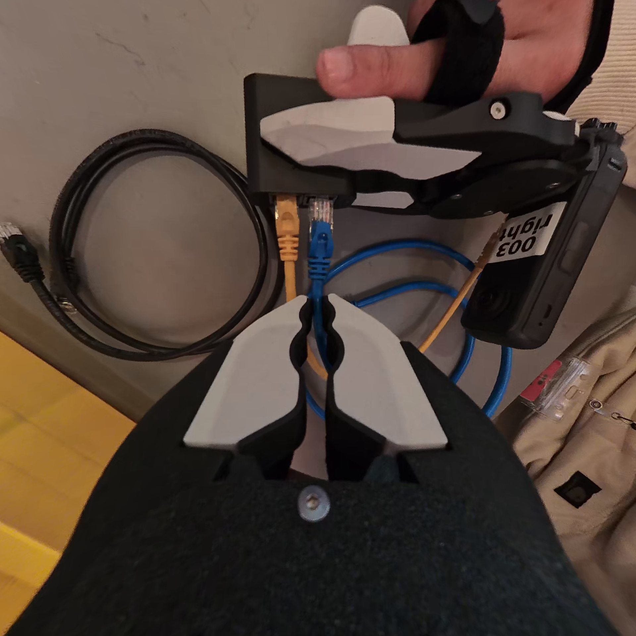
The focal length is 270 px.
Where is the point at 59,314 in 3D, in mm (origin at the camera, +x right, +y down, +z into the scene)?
(-167, -2, 172)

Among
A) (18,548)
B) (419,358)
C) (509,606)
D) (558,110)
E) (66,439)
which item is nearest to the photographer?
(509,606)

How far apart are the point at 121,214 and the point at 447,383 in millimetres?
221

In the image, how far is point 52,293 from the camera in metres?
0.175

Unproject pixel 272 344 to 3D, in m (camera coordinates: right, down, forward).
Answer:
(-0.016, 0.009, 0.094)

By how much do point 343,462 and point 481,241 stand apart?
21.6 cm

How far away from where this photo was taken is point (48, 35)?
0.157m

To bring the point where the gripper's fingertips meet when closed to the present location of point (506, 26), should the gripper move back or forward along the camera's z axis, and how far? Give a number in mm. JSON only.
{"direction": "back", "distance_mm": 39}

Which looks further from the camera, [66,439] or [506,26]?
[66,439]

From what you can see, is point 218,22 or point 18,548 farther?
point 18,548

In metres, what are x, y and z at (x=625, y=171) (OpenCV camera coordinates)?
(0.154, -0.074, 0.134)

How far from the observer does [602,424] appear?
0.278 m

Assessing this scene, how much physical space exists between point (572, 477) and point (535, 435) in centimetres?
4.6

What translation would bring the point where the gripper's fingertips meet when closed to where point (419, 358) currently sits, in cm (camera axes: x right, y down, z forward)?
(3.4, 2.3, -5.6)

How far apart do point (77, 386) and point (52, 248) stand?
0.333 feet

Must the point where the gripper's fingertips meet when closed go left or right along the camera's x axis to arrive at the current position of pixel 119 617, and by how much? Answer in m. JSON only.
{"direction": "left", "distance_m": 0.026}

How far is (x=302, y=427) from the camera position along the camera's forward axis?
0.249ft

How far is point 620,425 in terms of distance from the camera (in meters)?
0.269

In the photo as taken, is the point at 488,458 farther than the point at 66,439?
No

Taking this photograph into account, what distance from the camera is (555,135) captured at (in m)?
0.102

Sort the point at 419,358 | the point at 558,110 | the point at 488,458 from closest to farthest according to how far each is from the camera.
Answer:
the point at 488,458 → the point at 419,358 → the point at 558,110

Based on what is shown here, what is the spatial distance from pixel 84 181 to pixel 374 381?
0.211 meters

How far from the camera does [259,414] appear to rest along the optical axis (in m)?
0.069

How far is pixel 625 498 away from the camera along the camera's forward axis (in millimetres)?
262

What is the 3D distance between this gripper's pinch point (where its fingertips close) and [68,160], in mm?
187

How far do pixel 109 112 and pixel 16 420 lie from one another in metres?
0.192

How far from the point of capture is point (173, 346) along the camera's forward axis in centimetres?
20.7
